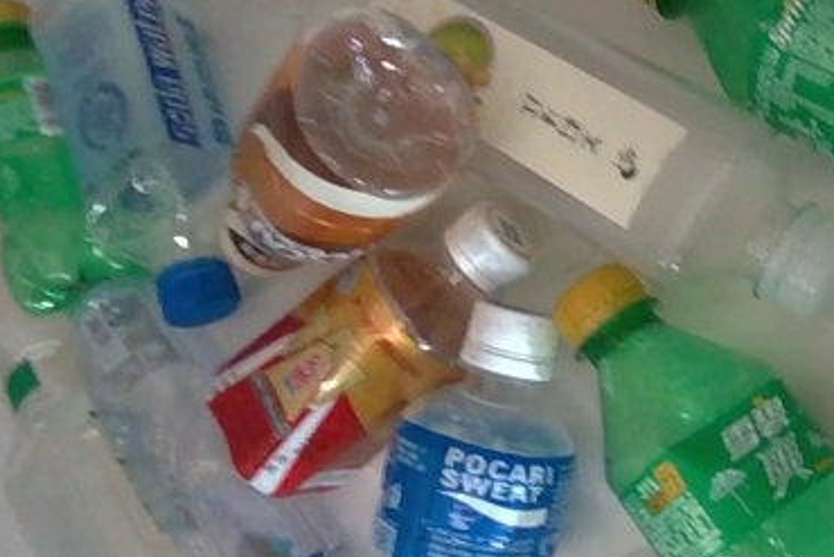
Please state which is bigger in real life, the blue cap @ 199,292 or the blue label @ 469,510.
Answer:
The blue label.
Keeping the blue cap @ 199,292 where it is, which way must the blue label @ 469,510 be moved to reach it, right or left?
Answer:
Left.
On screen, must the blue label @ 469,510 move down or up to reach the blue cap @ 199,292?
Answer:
Up.
